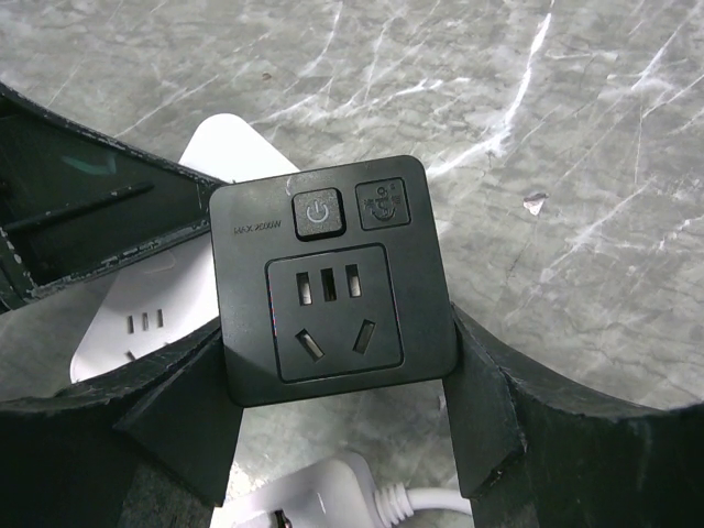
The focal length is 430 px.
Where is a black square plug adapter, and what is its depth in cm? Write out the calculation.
Pixel: (333, 299)
Edge pixels: (219, 298), (442, 263)
Apparent size = √((442 − 219)² + (298 − 263)²) = 226 px
Physical size ≈ 5.9 cm
Depth = focal length × physical size / apparent size = 430 × 5.9 / 226 = 11.2 cm
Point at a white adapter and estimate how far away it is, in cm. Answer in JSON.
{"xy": [128, 323], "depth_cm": 17.7}
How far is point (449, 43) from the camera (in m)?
0.231
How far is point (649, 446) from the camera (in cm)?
4.3
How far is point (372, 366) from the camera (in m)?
0.109
